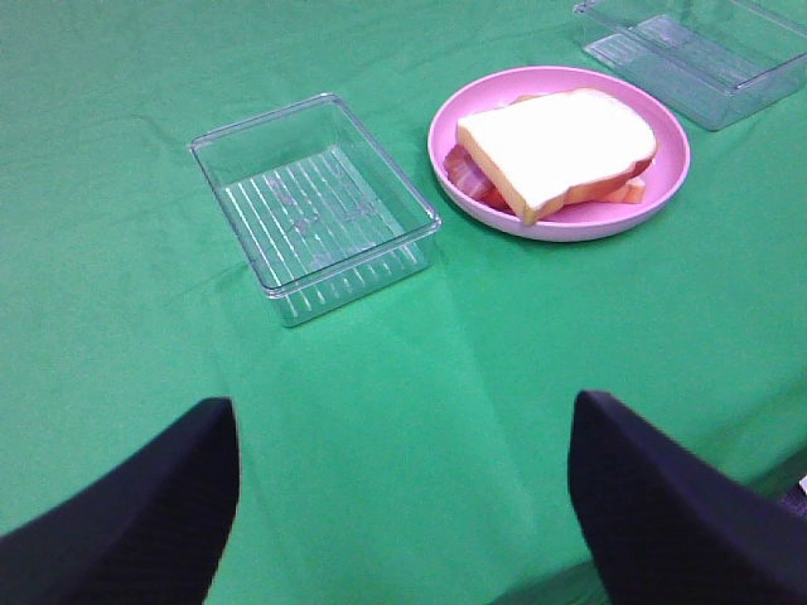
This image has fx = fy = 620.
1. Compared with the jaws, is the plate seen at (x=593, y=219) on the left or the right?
right
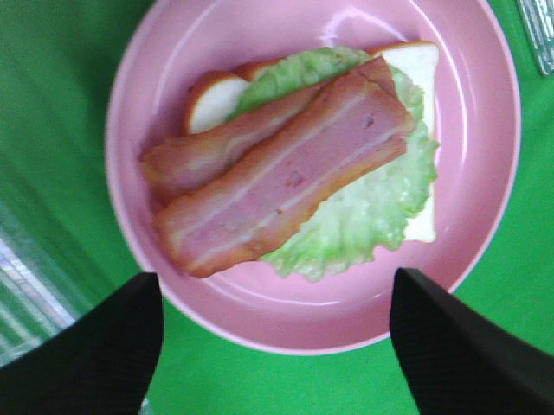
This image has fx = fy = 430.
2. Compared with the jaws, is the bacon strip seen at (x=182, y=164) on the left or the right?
left
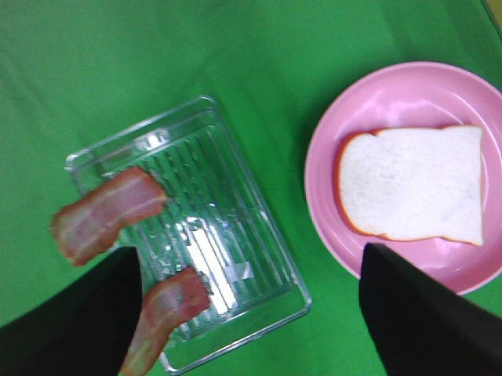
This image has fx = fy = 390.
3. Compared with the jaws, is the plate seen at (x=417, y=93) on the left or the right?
right
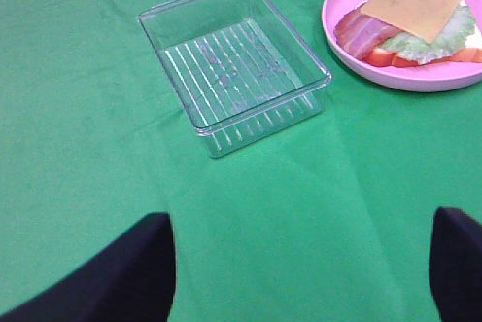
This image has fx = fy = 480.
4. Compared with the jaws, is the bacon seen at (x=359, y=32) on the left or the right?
right
